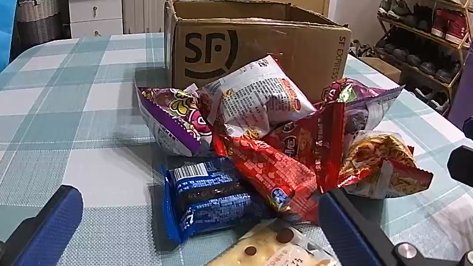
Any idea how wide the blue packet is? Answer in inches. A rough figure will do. A grasp on the blue packet requires a jaw opening of about 3 inches.
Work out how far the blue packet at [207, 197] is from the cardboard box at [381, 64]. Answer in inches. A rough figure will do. The distance from the blue packet at [207, 197] to the cardboard box at [381, 64] is 86 inches.
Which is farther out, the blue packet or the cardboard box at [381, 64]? Depth comparison of the blue packet and the cardboard box at [381, 64]: the farther is the cardboard box.
